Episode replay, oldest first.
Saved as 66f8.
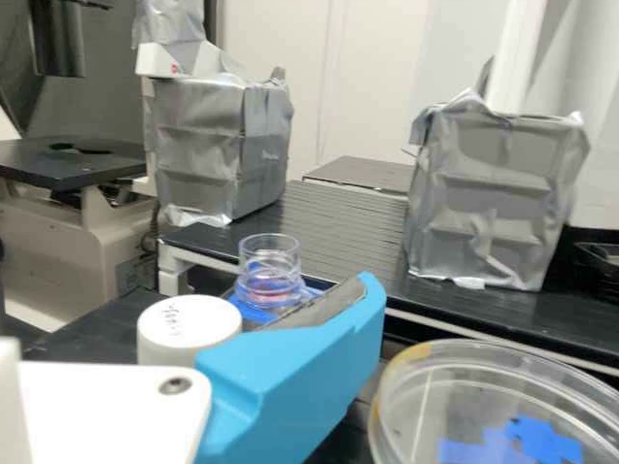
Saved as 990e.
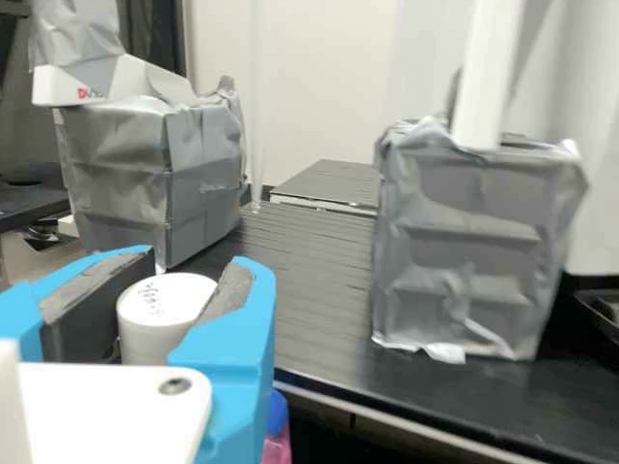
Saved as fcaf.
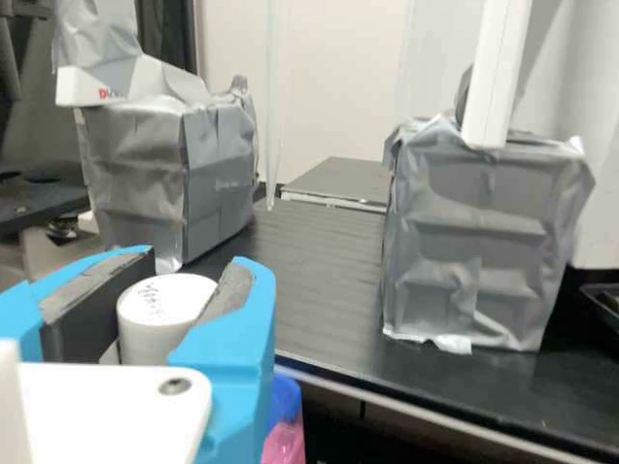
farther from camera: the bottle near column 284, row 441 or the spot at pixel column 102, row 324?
bottle near column 284, row 441
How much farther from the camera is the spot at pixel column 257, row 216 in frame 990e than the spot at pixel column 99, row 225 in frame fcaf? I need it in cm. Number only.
9.1
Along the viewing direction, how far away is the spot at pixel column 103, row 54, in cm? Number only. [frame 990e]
29.8
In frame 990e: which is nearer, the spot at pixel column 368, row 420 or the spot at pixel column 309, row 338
spot at pixel column 368, row 420
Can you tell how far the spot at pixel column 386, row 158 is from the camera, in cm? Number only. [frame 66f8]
111.3
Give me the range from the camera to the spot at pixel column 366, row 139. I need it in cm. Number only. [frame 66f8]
112.0
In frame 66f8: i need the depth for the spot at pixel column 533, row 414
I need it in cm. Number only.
14.5
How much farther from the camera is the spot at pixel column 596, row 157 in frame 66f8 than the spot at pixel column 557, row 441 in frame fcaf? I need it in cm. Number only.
9.8
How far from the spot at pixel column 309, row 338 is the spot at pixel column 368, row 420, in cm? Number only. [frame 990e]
5.5
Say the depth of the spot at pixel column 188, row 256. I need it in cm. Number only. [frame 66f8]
31.3
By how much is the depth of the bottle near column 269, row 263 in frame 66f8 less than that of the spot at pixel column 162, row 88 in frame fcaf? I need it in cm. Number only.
11.4
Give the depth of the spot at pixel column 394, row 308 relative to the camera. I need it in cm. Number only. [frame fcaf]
24.3
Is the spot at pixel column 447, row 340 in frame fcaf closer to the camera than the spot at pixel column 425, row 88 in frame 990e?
Yes
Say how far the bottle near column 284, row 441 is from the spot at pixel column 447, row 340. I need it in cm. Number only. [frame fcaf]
10.4
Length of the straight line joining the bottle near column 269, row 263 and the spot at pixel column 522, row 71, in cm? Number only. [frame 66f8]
18.4
